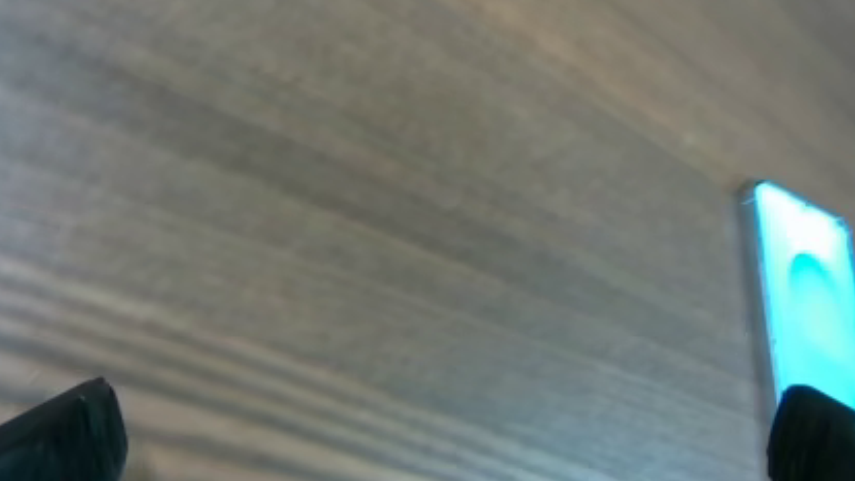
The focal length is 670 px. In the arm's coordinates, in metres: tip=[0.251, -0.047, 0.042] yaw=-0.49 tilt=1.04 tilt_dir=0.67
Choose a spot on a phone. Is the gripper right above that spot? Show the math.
Phone: at (816, 325)
Spot straight below the gripper: (287, 443)
Gap right in the image ~ 0.213 m
Gap up in the image ~ 0.056 m
Image right, in the arm's axes = (cos(yaw), sin(yaw)) = (cos(-0.49), sin(-0.49)) = (0.882, -0.471)
Image up, in the arm's axes = (-sin(yaw), cos(yaw)) = (0.471, 0.882)
Move = gap right * image right + gap up * image up = 0.213 * (0.882, -0.471) + 0.056 * (0.471, 0.882) = (0.214, -0.051) m
Goal = tip + move = (0.251, -0.047) + (0.214, -0.051) = (0.465, -0.098) m
Length of the move = sqrt(0.214**2 + (-0.051)**2) = 0.220 m
Lined up (within 0.02 m)? 0.220 >= 0.02, so no
